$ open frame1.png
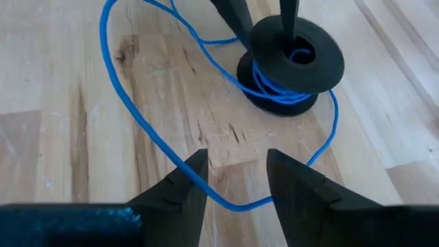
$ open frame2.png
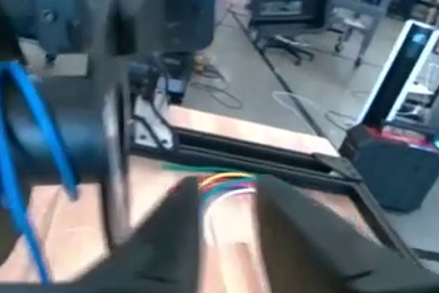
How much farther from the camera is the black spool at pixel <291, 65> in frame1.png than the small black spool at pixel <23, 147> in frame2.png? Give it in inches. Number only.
1.1
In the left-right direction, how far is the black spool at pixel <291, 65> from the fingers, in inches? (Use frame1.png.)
right by 1.3
